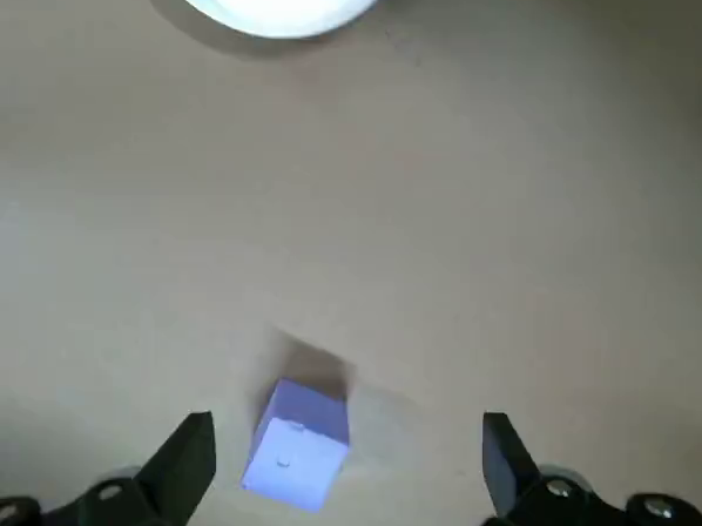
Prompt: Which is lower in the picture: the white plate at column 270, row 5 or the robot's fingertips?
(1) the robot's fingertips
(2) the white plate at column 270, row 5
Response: (1)

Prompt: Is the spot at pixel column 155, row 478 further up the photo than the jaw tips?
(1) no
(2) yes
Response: (1)

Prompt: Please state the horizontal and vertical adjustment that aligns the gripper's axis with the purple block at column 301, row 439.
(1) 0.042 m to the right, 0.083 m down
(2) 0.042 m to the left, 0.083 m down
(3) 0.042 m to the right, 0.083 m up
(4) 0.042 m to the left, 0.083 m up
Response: (2)

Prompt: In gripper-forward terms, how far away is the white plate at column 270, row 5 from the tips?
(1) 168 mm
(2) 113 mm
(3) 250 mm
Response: (1)

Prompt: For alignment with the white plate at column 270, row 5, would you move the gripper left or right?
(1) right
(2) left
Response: (2)

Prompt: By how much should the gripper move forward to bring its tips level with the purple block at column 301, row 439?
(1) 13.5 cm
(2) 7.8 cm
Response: (1)

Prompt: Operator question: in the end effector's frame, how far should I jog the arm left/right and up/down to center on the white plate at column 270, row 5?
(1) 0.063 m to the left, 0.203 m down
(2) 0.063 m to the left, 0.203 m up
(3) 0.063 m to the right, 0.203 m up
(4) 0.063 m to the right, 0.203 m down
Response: (2)

